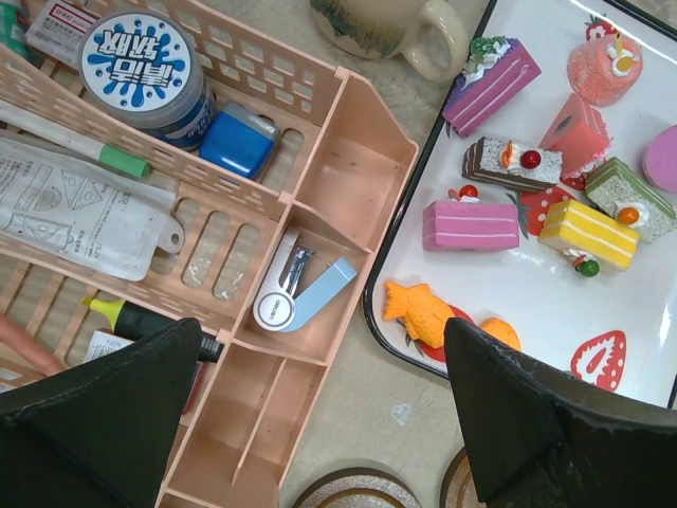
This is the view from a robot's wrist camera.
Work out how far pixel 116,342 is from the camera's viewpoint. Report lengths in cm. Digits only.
26.8
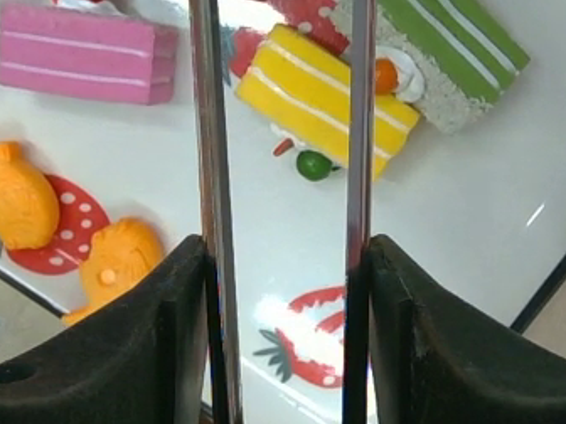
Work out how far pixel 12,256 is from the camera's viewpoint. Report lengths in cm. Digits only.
30.2
